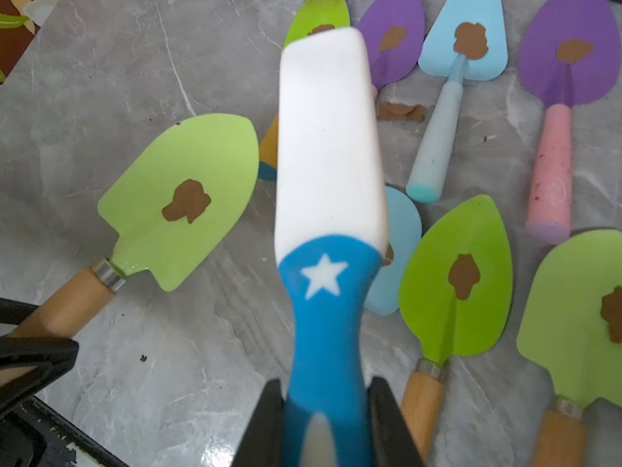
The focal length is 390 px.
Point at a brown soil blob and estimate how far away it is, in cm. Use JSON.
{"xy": [191, 201], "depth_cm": 22.5}
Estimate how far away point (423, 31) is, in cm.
35.8
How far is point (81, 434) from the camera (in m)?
0.326
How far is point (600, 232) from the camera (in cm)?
26.0
